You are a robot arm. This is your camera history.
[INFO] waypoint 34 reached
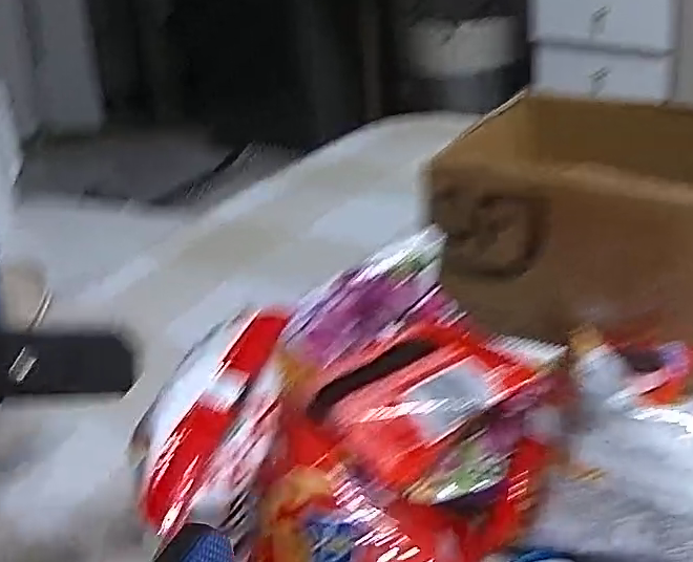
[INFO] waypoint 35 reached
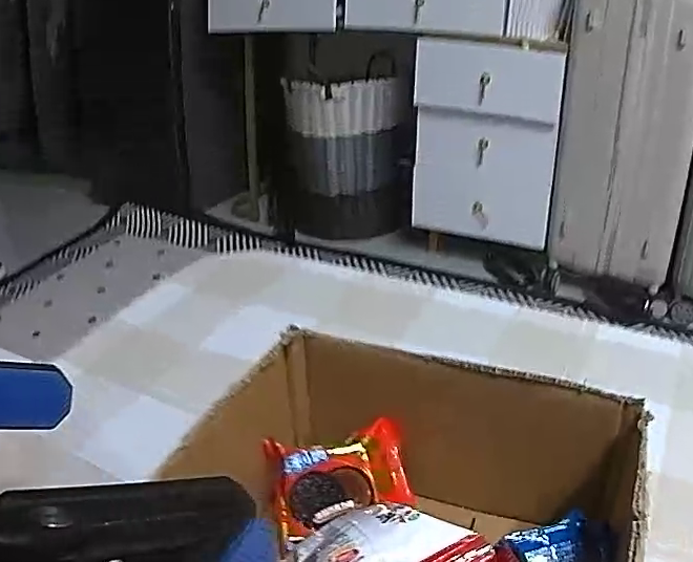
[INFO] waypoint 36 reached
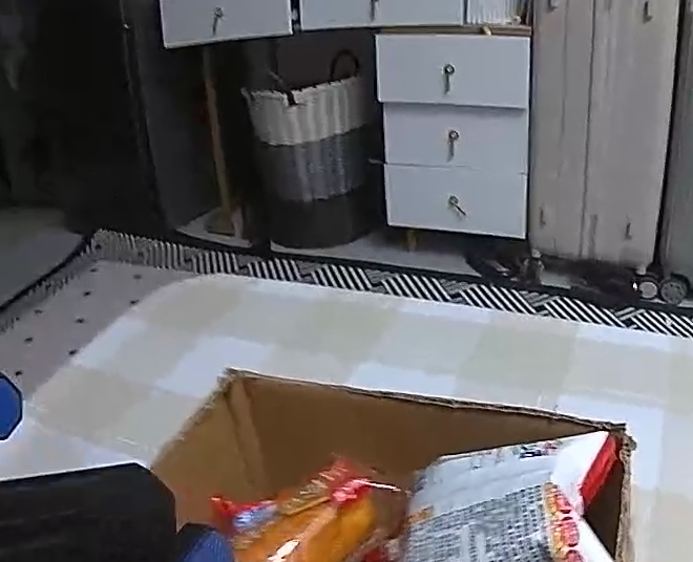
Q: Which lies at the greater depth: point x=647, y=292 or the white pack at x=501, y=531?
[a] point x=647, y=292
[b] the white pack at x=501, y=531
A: [a] point x=647, y=292
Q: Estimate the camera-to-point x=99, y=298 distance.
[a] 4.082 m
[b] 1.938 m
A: [b] 1.938 m
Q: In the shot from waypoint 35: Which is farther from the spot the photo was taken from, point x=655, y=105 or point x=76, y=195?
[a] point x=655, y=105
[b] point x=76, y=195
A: [b] point x=76, y=195
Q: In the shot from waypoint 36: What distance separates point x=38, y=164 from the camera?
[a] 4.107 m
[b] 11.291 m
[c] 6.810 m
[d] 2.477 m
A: [d] 2.477 m
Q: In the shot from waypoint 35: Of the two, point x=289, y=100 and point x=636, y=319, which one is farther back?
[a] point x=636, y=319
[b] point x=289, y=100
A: [b] point x=289, y=100
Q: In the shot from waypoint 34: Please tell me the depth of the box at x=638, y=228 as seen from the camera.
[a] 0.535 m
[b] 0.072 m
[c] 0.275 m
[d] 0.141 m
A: [c] 0.275 m
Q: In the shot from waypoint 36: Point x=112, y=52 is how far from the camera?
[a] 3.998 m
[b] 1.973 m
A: [b] 1.973 m
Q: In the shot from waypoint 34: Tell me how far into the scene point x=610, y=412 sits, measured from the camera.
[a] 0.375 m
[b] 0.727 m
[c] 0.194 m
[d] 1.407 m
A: [c] 0.194 m
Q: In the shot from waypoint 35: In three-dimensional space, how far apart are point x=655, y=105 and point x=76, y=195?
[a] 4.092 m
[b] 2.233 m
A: [b] 2.233 m
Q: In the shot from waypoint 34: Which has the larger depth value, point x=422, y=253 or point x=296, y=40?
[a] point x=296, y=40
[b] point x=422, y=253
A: [a] point x=296, y=40
